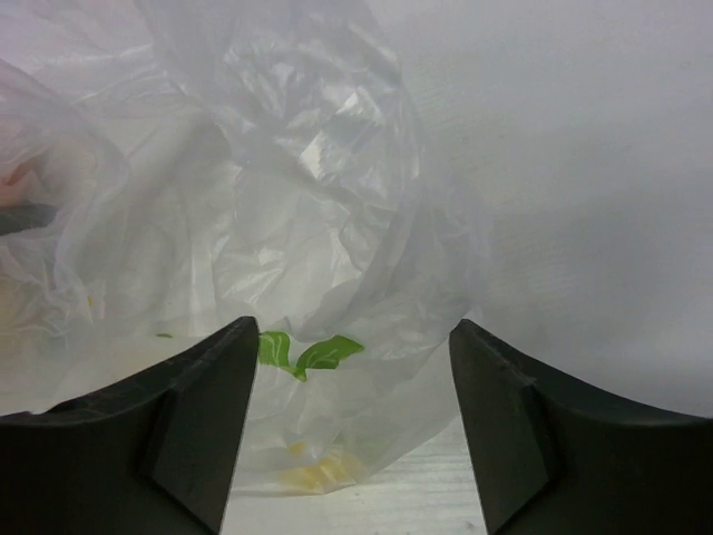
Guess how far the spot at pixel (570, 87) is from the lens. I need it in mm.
226 millimeters
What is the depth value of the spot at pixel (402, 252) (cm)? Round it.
24 centimeters
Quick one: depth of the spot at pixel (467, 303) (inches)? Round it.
9 inches
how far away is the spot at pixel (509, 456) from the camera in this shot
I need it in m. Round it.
0.09 meters
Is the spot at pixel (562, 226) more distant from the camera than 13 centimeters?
Yes
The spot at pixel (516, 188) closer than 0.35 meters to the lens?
Yes
